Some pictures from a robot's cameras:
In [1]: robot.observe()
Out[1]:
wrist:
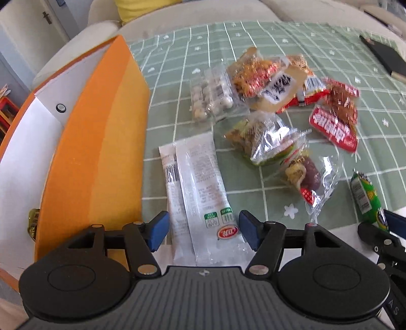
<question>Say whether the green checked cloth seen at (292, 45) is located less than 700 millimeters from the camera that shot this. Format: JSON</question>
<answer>{"result": true}</answer>
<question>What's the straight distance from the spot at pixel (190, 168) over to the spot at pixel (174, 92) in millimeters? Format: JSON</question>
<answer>{"result_mm": 152}</answer>
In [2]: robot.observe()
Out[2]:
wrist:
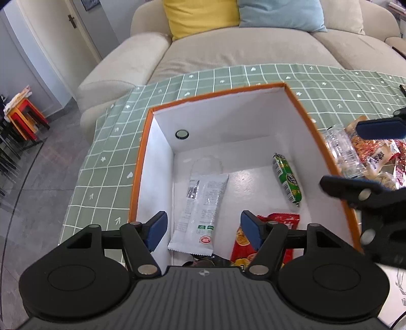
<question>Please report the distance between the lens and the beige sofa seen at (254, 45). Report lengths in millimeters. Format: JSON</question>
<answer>{"result_mm": 567}</answer>
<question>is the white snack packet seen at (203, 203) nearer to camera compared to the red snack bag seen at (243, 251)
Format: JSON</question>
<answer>{"result": false}</answer>
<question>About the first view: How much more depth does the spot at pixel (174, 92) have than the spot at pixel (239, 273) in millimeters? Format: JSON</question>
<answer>{"result_mm": 219}</answer>
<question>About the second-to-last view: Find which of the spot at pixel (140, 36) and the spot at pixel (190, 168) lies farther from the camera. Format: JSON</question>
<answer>{"result": "spot at pixel (140, 36)"}</answer>
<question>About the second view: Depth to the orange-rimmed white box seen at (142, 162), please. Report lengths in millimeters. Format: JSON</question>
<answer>{"result_mm": 225}</answer>
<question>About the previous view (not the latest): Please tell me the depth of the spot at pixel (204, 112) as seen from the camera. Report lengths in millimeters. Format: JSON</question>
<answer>{"result_mm": 216}</answer>
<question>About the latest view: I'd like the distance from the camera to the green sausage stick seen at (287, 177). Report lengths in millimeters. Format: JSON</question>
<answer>{"result_mm": 260}</answer>
